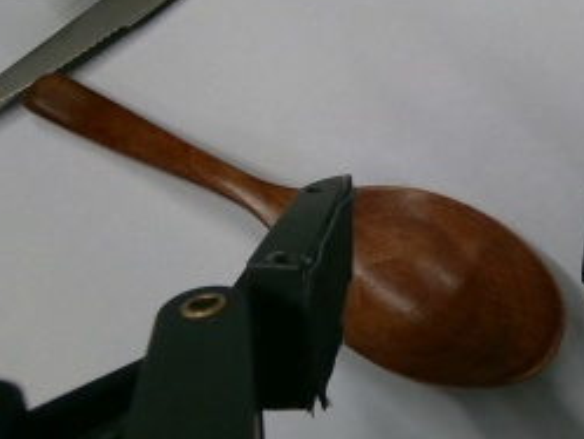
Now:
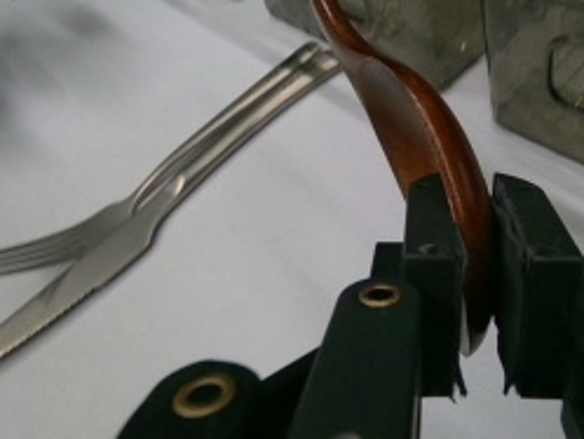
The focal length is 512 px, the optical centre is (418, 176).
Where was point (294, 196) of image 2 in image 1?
out of view
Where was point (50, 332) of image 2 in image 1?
[73, 72]
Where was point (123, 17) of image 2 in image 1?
out of view
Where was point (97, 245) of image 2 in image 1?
out of view
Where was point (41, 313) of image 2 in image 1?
[61, 49]
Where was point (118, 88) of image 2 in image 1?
out of view
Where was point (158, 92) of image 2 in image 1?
out of view
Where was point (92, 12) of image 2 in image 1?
out of view
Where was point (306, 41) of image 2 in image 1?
out of view
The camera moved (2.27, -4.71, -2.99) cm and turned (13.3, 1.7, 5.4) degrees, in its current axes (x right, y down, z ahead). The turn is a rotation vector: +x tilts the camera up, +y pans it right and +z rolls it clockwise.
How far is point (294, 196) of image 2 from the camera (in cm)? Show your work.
Match in image 1: out of view, so can't triangulate
Estimated depth: about 22.9 cm
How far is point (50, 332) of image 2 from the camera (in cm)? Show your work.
Match in image 1: (73, 72)
Lens distortion: small
With the camera's turn undone = (73, 72) rotated by (-13.3, -1.7, -5.4) degrees = (52, 225)
Shift in y = 225 - 332 = -107 px
Pixels from centre = 225 - 176 = 49 px
Depth = (focal length * move down - pixels from centre * move ahead) / shift = (512 * (-4.71) - 49 * (-2.99)) / (-107) = (-2411.52 - (-146.51)) / (-107) = -2265.01 / (-107) = 21.2 cm
